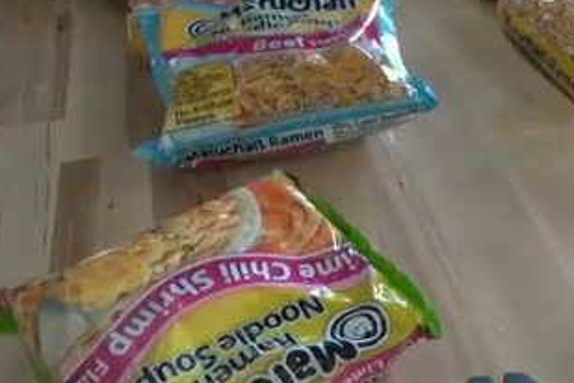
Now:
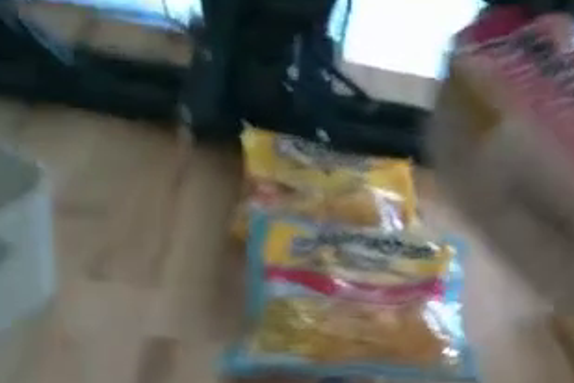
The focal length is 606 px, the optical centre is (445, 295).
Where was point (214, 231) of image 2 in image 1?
[114, 58]
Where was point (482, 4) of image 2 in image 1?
out of view
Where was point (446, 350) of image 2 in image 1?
[390, 73]
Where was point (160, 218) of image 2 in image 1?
[50, 59]
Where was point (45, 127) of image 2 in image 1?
out of view
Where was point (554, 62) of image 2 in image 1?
out of view
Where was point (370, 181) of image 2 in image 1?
out of view
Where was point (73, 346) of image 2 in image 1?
out of view
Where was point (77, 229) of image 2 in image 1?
out of view
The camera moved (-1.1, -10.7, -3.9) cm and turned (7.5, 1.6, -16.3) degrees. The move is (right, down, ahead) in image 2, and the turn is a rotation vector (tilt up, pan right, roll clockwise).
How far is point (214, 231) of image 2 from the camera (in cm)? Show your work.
In image 1: (114, 58)
Lens distortion: small
With the camera's turn undone = (114, 58) rotated by (-7.5, -1.6, 16.3) degrees = (176, 61)
Disparity in y = 61 - 231 = -170 px
Pixels from centre = 61 - 295 = -234 px
Depth = (focal length · move down - pixels from centre · move ahead) / disparity = (606 · (-10.7) - (-234) · (-3.9)) / (-170) = (-6484.2 - 912.6) / (-170) = -7396.8 / (-170) = 43.5 cm
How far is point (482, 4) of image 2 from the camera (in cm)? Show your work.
In image 1: out of view, so can't triangulate
Estimated depth ≈ 18.6 cm
